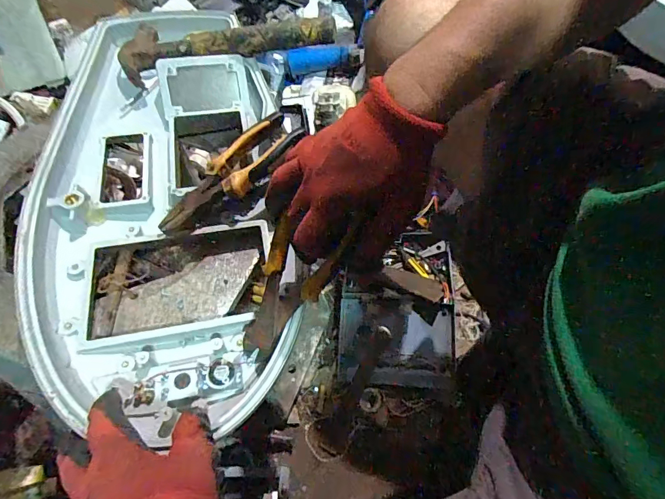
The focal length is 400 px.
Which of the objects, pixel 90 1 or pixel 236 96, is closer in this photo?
pixel 236 96

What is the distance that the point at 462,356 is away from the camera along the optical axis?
2.342ft

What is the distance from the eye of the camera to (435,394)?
0.70m

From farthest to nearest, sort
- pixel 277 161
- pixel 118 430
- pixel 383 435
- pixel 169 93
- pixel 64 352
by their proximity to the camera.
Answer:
pixel 383 435
pixel 169 93
pixel 277 161
pixel 64 352
pixel 118 430

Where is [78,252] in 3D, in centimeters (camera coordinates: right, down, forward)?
(-26.8, 0.3, 42.2)

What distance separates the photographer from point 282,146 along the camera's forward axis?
45.0 cm

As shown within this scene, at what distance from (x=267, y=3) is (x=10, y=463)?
47.27 inches

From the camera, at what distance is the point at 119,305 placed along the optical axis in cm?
41.7

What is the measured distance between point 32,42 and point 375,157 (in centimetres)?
122.2

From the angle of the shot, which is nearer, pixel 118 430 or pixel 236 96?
pixel 118 430

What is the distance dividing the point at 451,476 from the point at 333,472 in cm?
18.6

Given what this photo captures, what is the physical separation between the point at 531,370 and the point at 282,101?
81.5cm

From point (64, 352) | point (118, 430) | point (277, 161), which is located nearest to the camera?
point (118, 430)

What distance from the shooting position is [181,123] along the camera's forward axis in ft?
1.75

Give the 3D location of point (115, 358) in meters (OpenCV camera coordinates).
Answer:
(-0.201, 0.100, 0.370)

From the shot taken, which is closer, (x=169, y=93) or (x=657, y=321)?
(x=657, y=321)

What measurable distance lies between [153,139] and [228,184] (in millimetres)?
172

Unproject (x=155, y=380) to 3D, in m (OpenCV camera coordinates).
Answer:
(-0.158, 0.116, 0.355)

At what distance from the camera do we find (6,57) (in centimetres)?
103.7

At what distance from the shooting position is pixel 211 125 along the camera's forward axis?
54.0 centimetres

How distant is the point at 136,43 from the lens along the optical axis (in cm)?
55.1

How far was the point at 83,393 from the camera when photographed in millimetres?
338

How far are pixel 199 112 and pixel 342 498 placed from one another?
0.61 m
